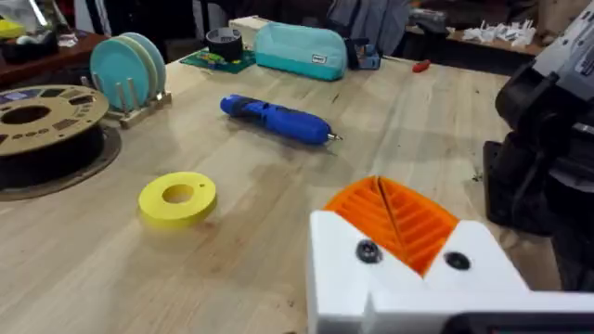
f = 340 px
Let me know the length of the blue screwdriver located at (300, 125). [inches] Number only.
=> 8.5
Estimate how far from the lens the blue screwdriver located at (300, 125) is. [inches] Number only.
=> 20.2
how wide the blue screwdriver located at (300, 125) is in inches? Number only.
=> 1.6
